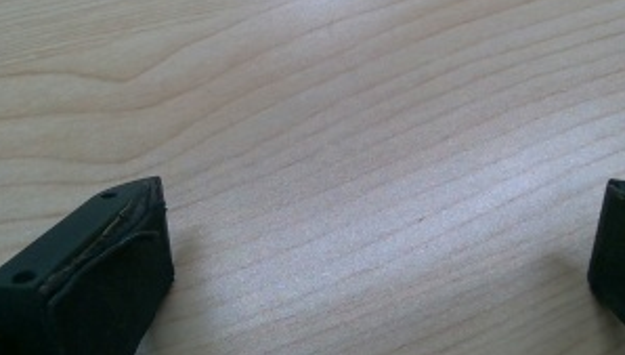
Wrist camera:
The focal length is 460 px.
Tell me the distance between the point at 311,255 and the point at 590,259.
[A] 6.1 centimetres
[B] 3.2 centimetres
[C] 1.7 centimetres
[D] 0.9 centimetres
Answer: A
Taking depth into account, what's the distance between the point at 399,349 and the point at 462,9?
[A] 9.5 centimetres
[B] 5.6 centimetres
Answer: A
What is the depth value of the point at 462,9?
[A] 28.0 centimetres
[B] 12.9 centimetres
Answer: B
does the point at 345,26 exceed 7 centimetres in distance from the camera
[A] Yes
[B] No
Answer: A
